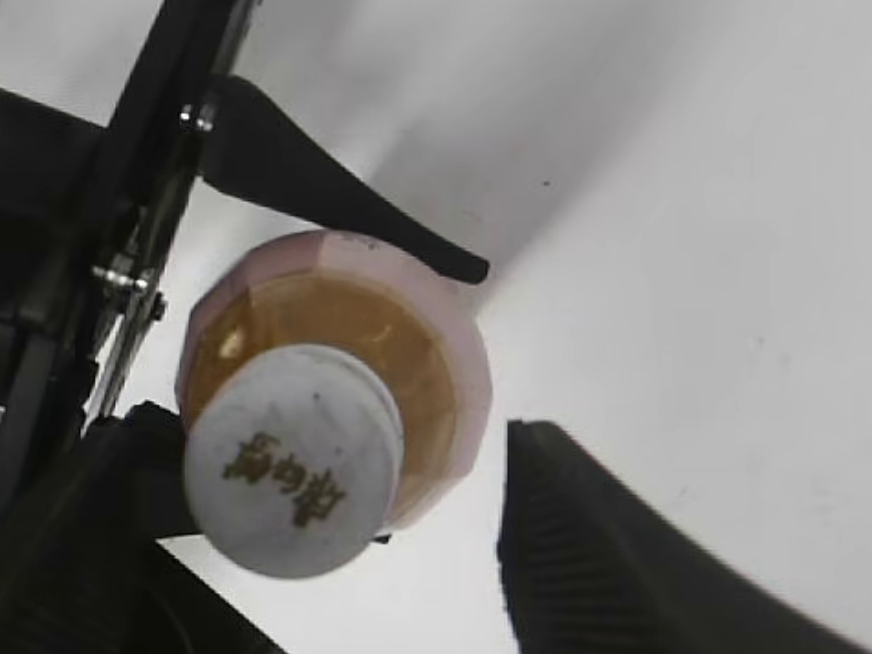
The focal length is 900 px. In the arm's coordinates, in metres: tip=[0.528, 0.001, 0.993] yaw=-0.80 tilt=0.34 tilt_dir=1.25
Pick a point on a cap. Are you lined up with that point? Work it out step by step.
Cap: at (290, 462)
Going straight down, the gripper lands at: (320, 494)
Offset right in the image ~ -0.002 m
Offset up in the image ~ 0.006 m
Image right, in the arm's axes = (cos(yaw), sin(yaw)) = (cos(-0.80), sin(-0.80)) = (0.697, -0.717)
Image up, in the arm's axes = (-sin(yaw), cos(yaw)) = (0.717, 0.697)
Move = offset right * image right + offset up * image up = -0.002 * (0.697, -0.717) + 0.006 * (0.717, 0.697) = (0.003, 0.006) m
Target = tip + move = (0.528, 0.001) + (0.003, 0.006) = (0.531, 0.007) m
Distance to move = sqrt(0.003**2 + 0.006**2) = 0.007 m
Lined up (within 0.02 m)? 0.007 < 0.02, so yes
